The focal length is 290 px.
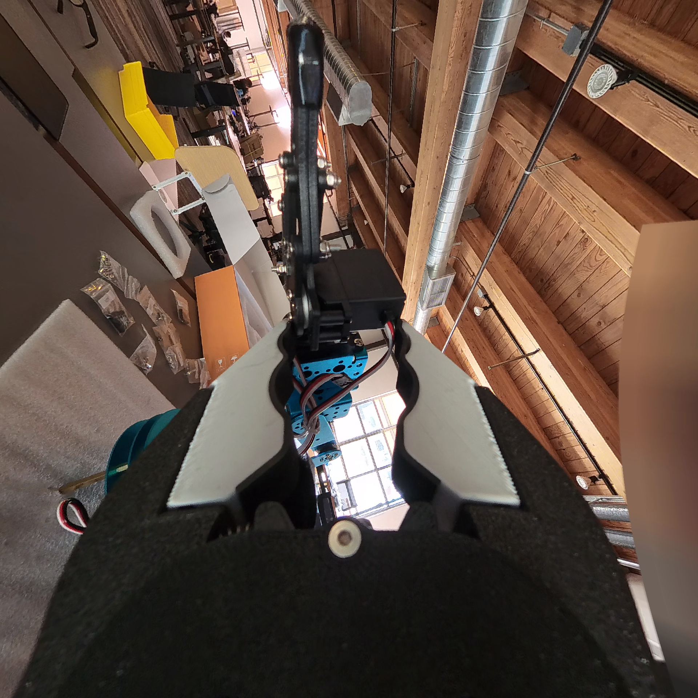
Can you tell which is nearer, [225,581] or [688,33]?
[225,581]

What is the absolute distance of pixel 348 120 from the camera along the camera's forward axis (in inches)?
159.55

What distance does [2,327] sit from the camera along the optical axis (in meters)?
0.219

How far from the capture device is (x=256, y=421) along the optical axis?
0.079 m

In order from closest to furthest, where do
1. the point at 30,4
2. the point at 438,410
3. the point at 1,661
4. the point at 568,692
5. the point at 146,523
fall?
the point at 568,692 < the point at 146,523 < the point at 438,410 < the point at 1,661 < the point at 30,4

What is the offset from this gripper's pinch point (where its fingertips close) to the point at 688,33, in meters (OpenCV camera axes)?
(1.677, -1.544, 1.296)

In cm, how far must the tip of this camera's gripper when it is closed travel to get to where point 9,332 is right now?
26.6

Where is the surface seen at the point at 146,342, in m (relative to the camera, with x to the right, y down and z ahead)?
(-0.260, -0.009, 0.375)

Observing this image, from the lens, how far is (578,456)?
3063mm

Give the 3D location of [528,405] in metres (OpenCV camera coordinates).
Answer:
(2.234, 0.705, 3.654)

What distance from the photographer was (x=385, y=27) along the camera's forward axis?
13.279ft

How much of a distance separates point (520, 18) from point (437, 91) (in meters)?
0.719

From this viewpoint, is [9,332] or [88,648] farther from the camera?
[9,332]

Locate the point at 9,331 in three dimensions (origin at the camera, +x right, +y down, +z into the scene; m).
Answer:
(-0.257, -0.014, 0.222)

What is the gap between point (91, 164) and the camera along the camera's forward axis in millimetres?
389

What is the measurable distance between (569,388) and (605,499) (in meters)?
1.031

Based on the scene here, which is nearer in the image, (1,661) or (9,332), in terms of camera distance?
(1,661)

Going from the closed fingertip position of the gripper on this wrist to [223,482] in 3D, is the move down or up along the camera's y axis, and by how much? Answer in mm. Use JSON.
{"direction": "down", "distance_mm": 44}

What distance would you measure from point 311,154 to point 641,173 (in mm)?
2695

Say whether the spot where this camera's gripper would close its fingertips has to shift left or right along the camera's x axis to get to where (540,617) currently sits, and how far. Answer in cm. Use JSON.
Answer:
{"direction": "right", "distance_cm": 2.8}

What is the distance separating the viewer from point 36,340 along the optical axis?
0.785 feet

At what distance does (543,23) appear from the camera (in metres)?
1.745

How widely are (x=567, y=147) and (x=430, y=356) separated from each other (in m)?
2.750

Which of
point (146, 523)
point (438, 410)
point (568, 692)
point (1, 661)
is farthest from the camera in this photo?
point (1, 661)

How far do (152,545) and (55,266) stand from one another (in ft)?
1.163

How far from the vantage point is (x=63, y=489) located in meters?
0.219

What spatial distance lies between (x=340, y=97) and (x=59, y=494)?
5211 mm
